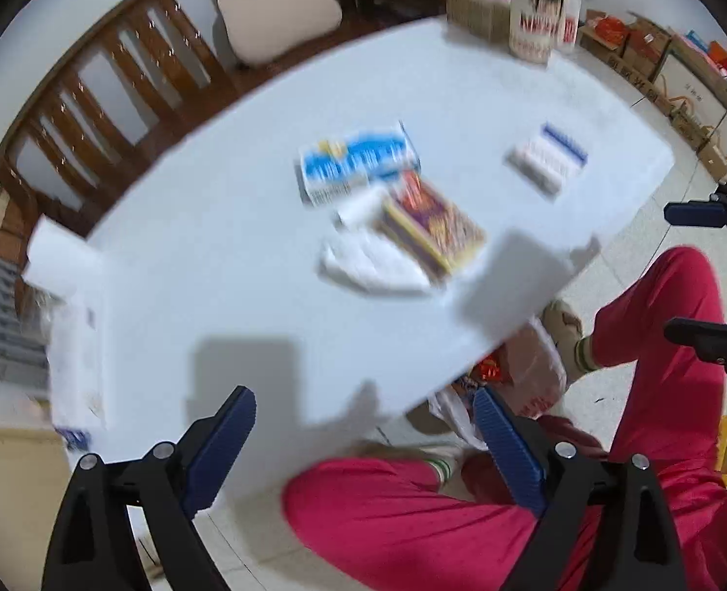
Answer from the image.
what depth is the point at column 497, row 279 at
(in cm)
Maybe 22.7 cm.
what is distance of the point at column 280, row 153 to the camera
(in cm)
The depth is 30.3 cm.
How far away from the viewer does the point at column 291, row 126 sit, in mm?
It's roughly 315 mm from the lens.
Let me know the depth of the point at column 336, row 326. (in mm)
That's 237 mm.
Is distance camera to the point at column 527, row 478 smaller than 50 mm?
no
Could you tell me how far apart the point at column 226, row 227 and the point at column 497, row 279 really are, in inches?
roughly 10.4 in
